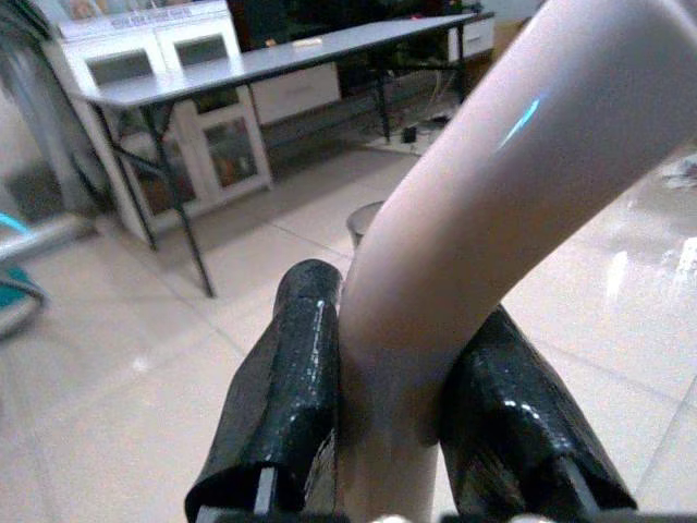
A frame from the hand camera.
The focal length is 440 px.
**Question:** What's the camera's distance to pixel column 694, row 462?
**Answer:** It's about 825 mm away.

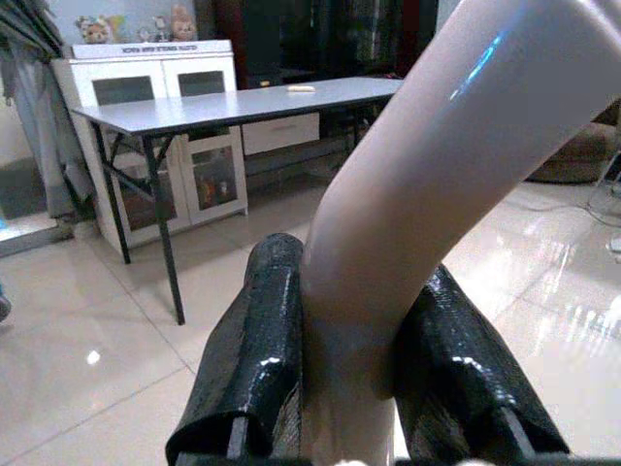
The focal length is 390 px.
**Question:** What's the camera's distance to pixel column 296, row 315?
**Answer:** It's about 67 mm away.

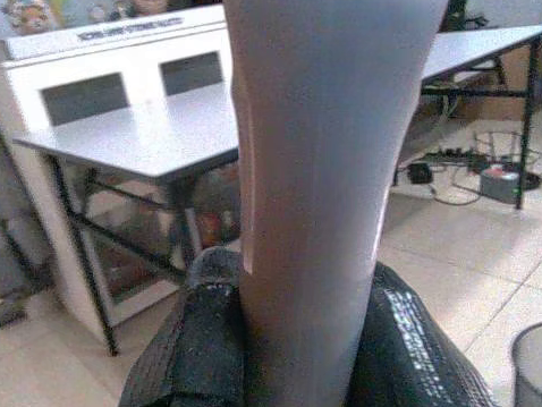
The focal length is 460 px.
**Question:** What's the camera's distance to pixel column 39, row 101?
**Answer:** It's about 1081 mm away.

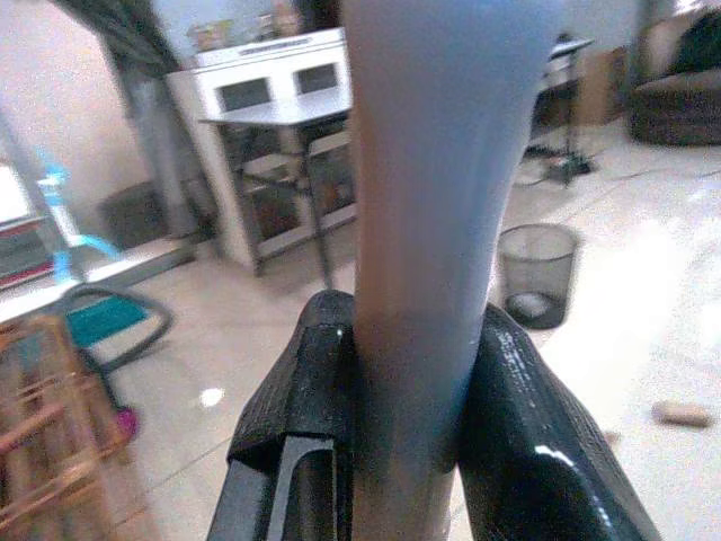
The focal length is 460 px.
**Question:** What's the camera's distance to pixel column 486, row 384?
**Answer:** It's about 70 mm away.

